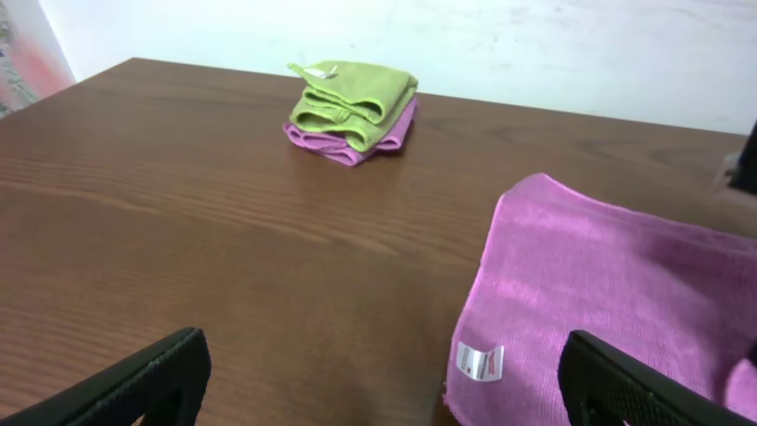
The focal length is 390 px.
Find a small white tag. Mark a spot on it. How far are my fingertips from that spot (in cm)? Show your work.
Where the fingertips would meet: pixel (377, 349), depth: about 9.5 cm
Small white tag: pixel (479, 365), depth: about 25.5 cm
Ahead = object depth - fingertip depth = 25.5 - 9.5 = 16.0 cm
Right of the fingertips: about 6.7 cm
Down from the fingertips: about 6.7 cm
Total distance = sqrt(ahead^2 + right^2 + down^2) = sqrt(16.0^2 + 6.7^2 + 6.7^2) = 18.6 cm
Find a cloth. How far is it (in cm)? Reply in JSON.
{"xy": [621, 273], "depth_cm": 32.5}
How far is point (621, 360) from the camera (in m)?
0.076
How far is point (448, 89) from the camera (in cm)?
62.0
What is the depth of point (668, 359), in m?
0.264
